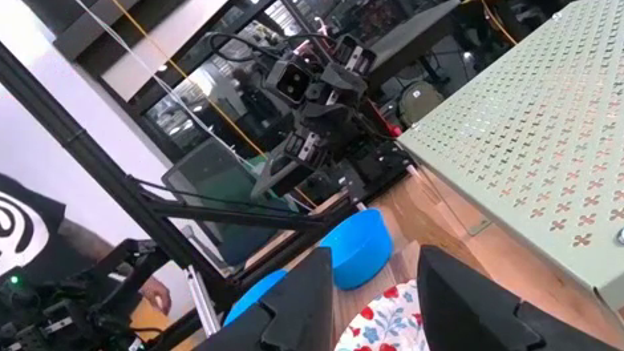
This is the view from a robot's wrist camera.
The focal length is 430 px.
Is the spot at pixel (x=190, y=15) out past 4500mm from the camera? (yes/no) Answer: No
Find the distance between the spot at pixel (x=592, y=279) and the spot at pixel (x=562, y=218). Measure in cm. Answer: It comes to 3.9cm.
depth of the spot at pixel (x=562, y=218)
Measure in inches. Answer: The depth is 6.7in.
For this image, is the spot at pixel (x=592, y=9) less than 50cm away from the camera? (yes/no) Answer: Yes
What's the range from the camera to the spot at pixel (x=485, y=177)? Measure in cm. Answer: Roughly 24.5cm.
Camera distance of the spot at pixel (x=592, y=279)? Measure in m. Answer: I'd say 0.136m.
